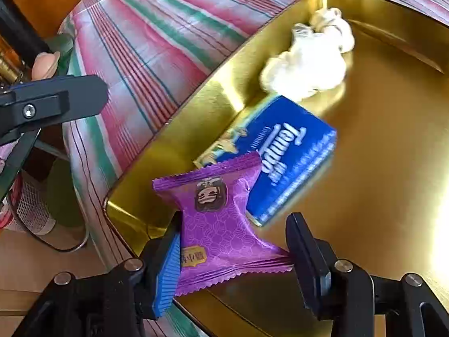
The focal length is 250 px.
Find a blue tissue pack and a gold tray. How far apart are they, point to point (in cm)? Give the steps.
Blue tissue pack: pixel (291, 140), depth ≈ 14.0 cm
Gold tray: pixel (439, 182), depth ≈ 13.6 cm
Difference across the image ≈ 12.1 cm
Depth difference = 14.0 - 13.6 = 0.4 cm
Straight-line distance = sqrt(difference across the image^2 + depth difference^2) = sqrt(12.1^2 + 0.4^2) = 12.1 cm
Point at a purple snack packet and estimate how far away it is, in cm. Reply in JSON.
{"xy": [220, 245], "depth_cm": 9.7}
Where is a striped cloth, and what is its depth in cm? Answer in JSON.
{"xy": [157, 27], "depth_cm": 29.3}
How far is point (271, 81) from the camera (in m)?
0.174
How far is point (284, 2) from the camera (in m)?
0.269
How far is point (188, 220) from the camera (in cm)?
10.3
